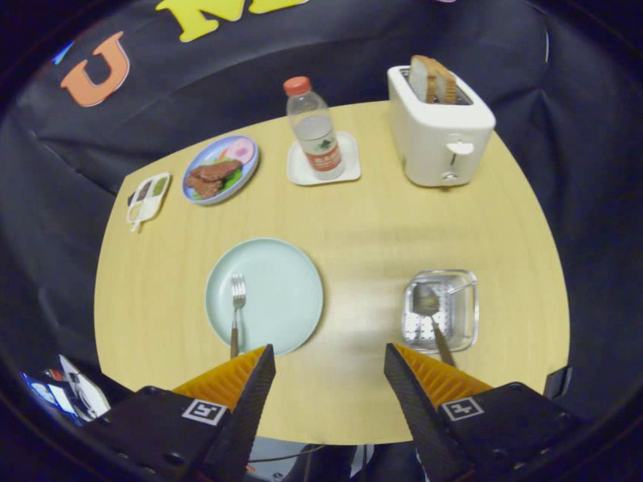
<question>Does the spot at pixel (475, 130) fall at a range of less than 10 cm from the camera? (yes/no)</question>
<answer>No.</answer>
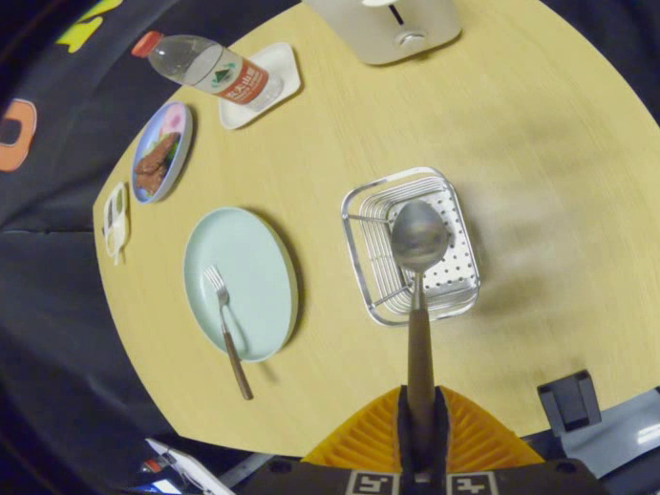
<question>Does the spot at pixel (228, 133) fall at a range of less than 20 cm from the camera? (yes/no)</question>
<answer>No.</answer>
